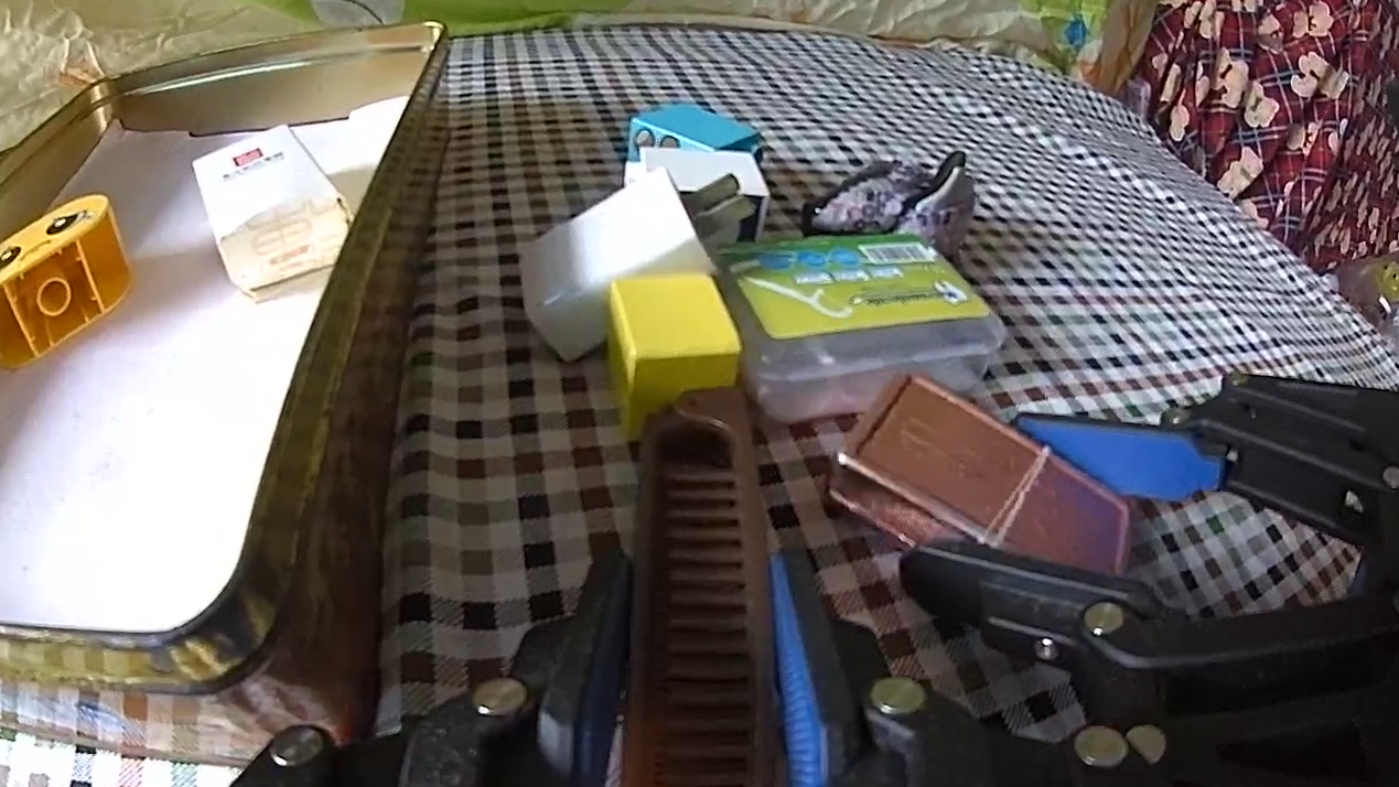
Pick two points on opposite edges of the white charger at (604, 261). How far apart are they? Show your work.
Real size ≈ 4.7 cm
Opposite edges: (526, 314), (685, 208)
Apparent size = √((685 - 526)² + (314 - 208)²) = 191 px
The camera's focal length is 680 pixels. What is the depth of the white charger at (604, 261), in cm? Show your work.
Distance from the camera = focal length × real size / apparent size = 680 × 4.7 / 191 = 16.7 cm
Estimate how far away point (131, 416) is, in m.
0.13
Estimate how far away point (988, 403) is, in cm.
18.6
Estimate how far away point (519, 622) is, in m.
0.12
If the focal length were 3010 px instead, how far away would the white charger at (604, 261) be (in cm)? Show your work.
Distance from the camera = focal length × real size / apparent size = 3010 × 4.7 / 191 = 74.1 cm
